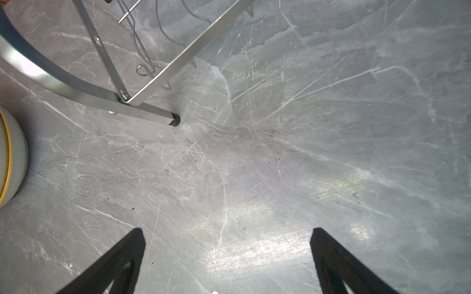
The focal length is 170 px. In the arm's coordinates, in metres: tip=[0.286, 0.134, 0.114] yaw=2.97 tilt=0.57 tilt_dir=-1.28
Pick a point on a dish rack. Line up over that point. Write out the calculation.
Dish rack: pixel (41, 67)
Spot straight below the gripper: (255, 193)
Error right in the image ≈ -0.111 m
Error up in the image ≈ 0.093 m
Image right, in the arm's axes = (cos(yaw), sin(yaw)) = (cos(2.97), sin(2.97)) = (-0.985, 0.171)
Image up, in the arm's axes = (-sin(yaw), cos(yaw)) = (-0.171, -0.985)
Move = error right * image right + error up * image up = -0.111 * (-0.985, 0.171) + 0.093 * (-0.171, -0.985) = (0.093, -0.111) m
New position = tip + move = (0.286, 0.134) + (0.093, -0.111) = (0.379, 0.023) m
Distance to move = sqrt(0.093^2 + (-0.111)^2) = 0.145 m
Lined up before moving (within 0.02 m)? 0.145 >= 0.02, so no
